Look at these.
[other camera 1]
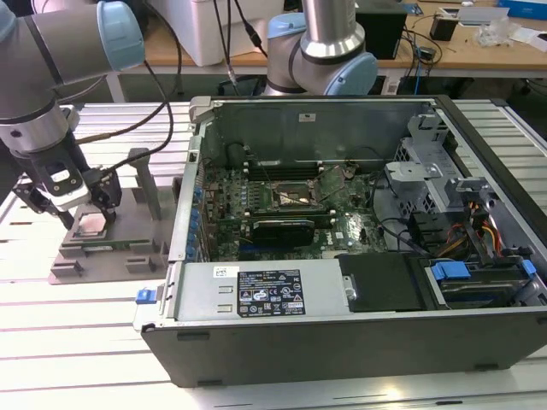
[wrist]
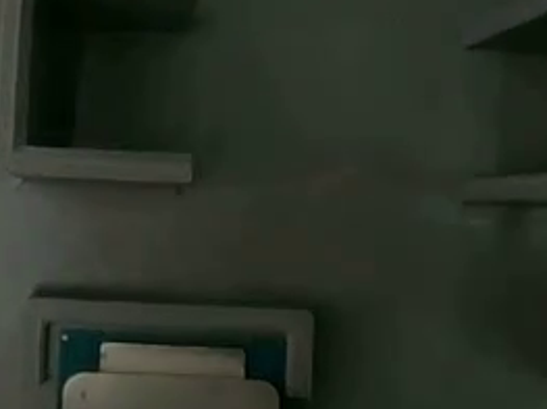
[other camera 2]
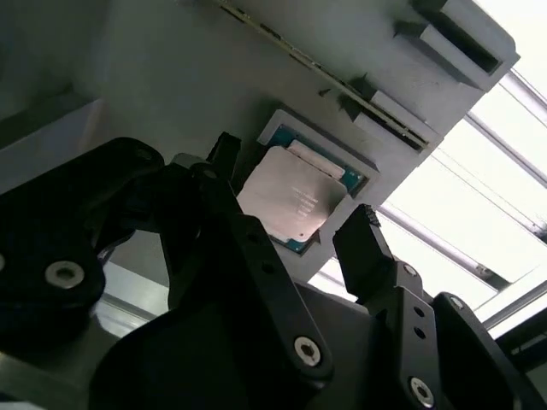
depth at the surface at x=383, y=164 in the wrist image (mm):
182
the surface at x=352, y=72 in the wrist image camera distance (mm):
181
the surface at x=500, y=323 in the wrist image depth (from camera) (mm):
188
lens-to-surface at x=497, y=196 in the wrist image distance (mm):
173
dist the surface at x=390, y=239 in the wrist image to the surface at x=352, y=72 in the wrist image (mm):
37
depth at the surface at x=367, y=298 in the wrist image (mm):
182
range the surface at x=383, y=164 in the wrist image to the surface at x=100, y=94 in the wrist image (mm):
62
